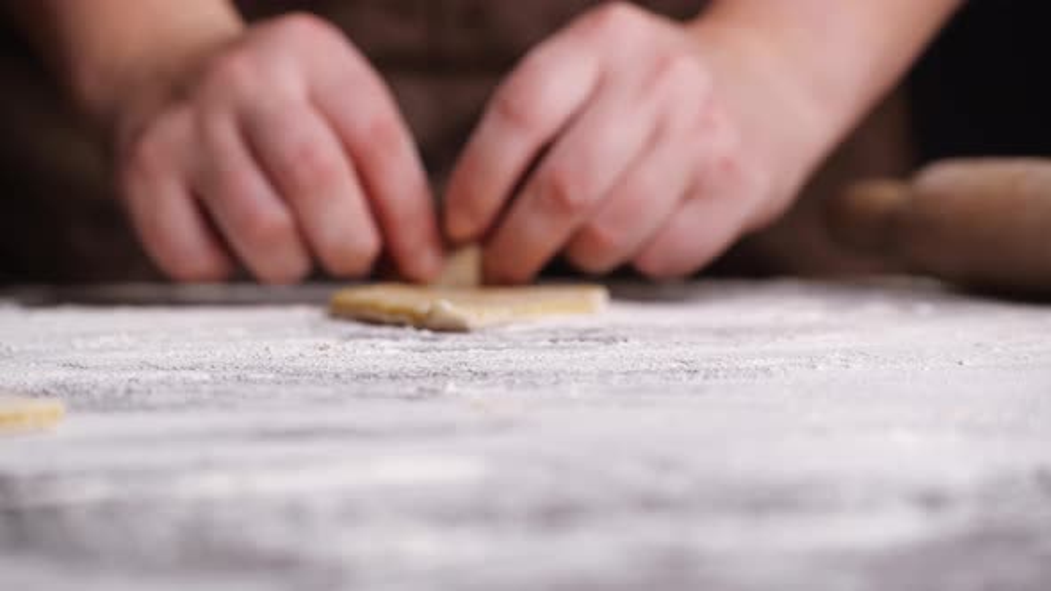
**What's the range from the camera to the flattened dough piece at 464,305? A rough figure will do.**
The range from the camera to the flattened dough piece at 464,305 is 0.47 meters.

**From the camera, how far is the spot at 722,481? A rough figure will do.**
The spot at 722,481 appears at a camera distance of 0.31 meters.

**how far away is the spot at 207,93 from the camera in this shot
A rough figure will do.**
The spot at 207,93 is at a depth of 0.53 meters.

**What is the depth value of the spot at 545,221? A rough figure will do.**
The distance from the camera to the spot at 545,221 is 0.53 meters.

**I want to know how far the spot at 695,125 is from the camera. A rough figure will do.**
The range from the camera to the spot at 695,125 is 0.55 meters.

